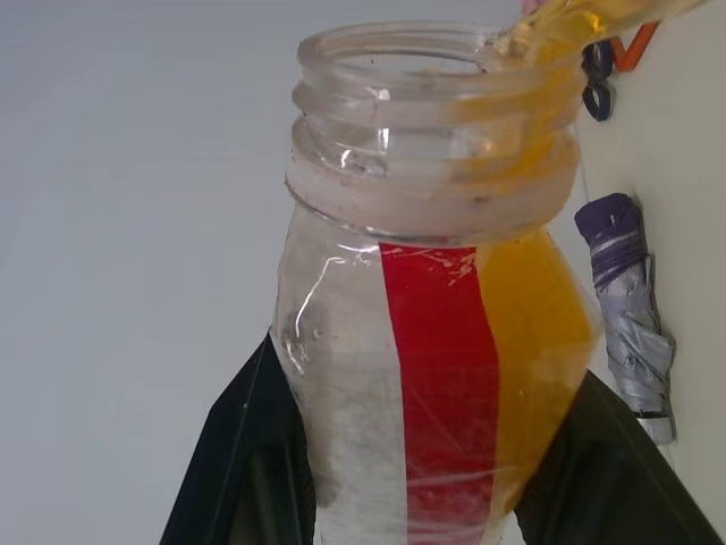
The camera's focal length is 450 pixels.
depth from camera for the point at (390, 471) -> 66 mm
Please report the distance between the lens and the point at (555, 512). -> 66 mm
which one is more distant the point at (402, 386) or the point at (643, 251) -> the point at (643, 251)
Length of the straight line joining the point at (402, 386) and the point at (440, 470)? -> 16 mm
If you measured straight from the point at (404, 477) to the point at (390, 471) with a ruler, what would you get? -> 2 mm
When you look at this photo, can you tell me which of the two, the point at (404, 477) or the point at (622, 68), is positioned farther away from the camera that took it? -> the point at (622, 68)
